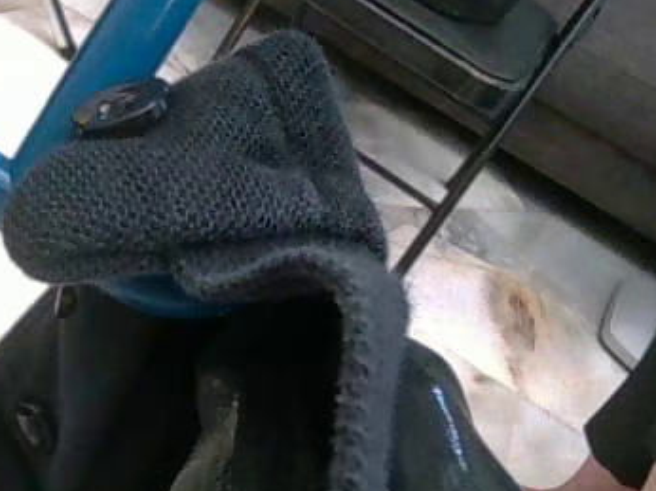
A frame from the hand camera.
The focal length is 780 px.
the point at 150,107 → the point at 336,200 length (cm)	2
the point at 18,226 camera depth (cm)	7
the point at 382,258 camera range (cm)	7
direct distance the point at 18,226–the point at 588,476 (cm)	100
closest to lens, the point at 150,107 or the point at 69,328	point at 150,107
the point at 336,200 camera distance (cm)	7
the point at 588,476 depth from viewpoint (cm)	96
